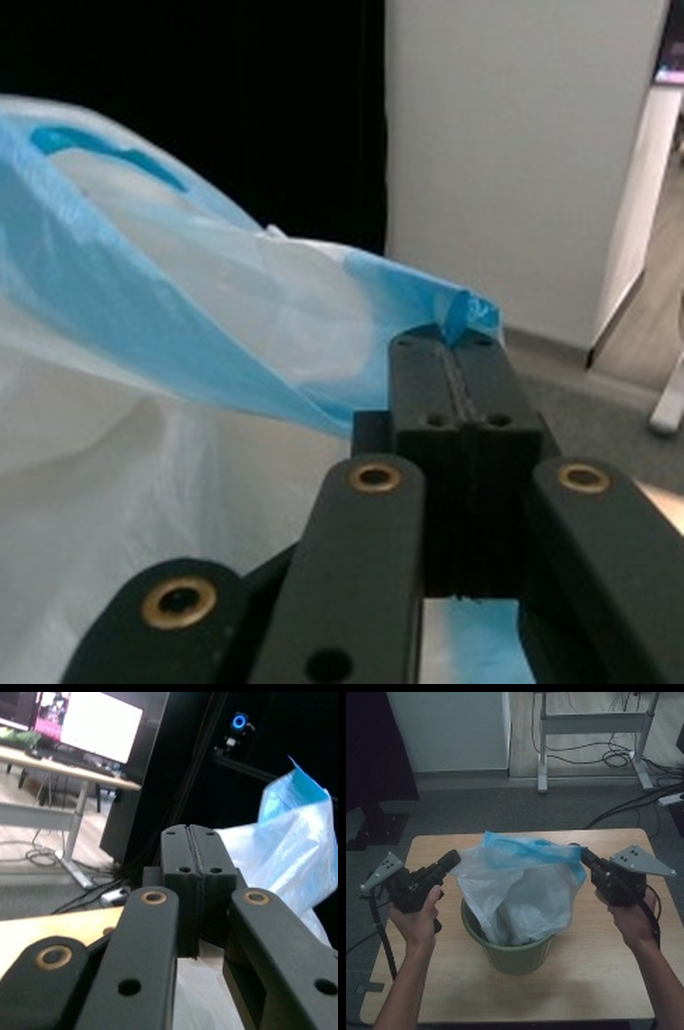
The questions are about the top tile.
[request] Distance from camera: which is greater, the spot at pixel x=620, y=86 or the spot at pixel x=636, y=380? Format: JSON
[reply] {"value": "spot at pixel x=636, y=380"}
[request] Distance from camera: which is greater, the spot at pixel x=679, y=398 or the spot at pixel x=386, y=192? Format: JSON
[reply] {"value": "spot at pixel x=386, y=192"}
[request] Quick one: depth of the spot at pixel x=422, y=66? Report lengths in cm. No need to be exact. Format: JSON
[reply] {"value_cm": 178}
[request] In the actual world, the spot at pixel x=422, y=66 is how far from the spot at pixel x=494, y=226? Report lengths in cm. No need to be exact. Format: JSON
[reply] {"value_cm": 51}
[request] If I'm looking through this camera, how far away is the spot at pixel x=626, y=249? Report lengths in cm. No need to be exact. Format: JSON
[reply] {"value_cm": 190}
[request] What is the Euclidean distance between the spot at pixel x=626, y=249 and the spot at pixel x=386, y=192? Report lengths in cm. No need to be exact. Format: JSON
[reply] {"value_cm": 78}
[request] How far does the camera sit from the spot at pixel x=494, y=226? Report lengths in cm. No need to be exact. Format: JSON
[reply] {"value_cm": 186}
